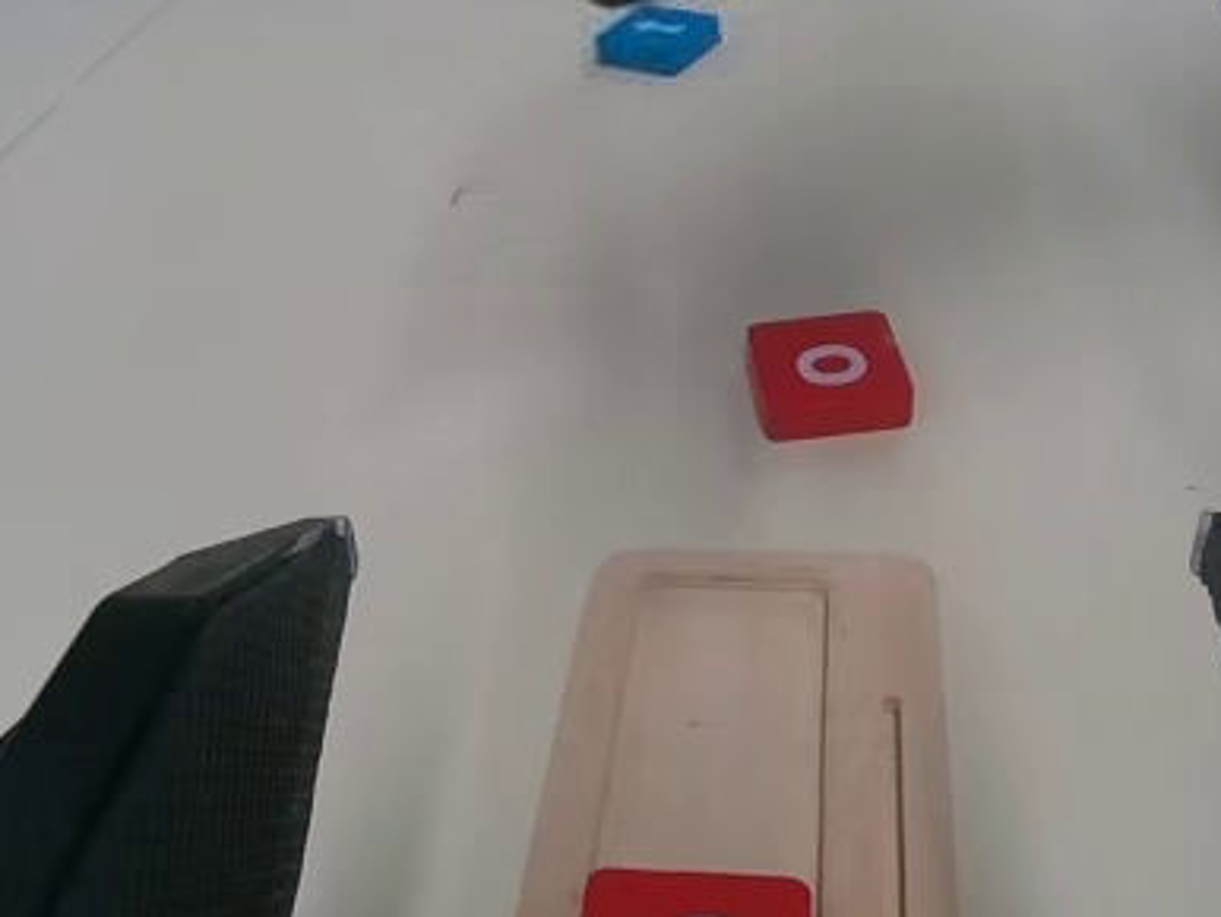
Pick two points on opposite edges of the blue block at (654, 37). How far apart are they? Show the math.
Actual span ≈ 3.9 cm
Opposite edges: (600, 31), (716, 46)
Span in pixels = sqrt((716 - 600)^2 + (46 - 31)^2) = 117 px
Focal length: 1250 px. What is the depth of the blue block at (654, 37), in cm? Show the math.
Distance from the camera = focal length * actual span / span in pixels = 1250 * 3.9 / 117 = 41.7 cm
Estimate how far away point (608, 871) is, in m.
0.17
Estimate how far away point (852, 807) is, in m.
0.18
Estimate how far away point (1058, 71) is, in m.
0.38
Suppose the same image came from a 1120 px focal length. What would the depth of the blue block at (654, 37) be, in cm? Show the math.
Distance from the camera = focal length * actual span / span in pixels = 1120 * 3.9 / 117 = 37.3 cm
